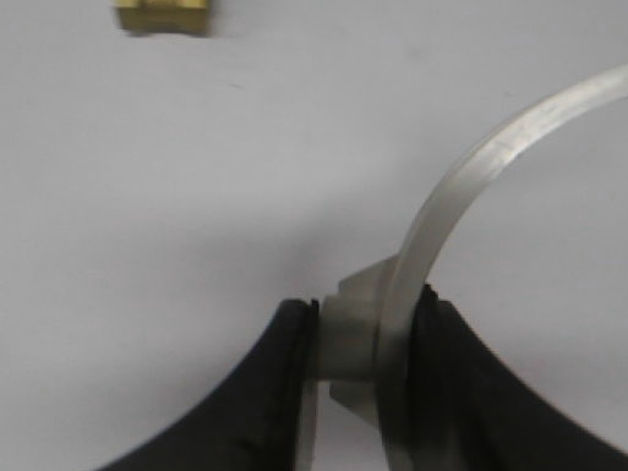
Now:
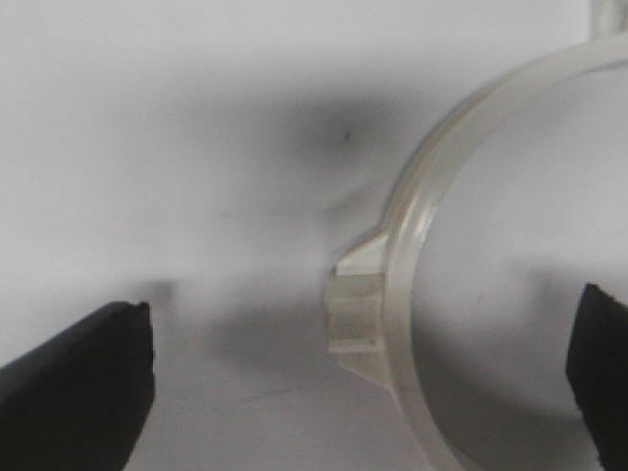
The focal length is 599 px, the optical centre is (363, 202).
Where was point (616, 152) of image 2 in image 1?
out of view
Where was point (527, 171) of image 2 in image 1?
[586, 212]
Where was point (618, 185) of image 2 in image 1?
out of view
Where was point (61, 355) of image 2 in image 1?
on the gripper
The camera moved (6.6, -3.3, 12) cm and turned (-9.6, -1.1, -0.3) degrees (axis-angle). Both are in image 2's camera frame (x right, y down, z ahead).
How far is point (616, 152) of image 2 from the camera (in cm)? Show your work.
Match in image 1: out of view, so can't triangulate
Depth by eye ~ 15.4 cm
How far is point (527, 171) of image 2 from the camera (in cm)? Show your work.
Match in image 1: (586, 212)
Lens distortion: small
Corrected for the turn = (586, 212) rotated by (9.6, 1.1, 0.3) degrees = (602, 112)
Disparity in x = 602 - 527 = 75 px
Pixels from centre = 602 - 363 = 239 px
Depth = (focal length * move right - pixels from centre * move ahead) / disparity = (599 * 6.6 - 239 * 12) / 75 = (3953.4 - 2868) / 75 = 1085.4 / 75 = 14.5 cm
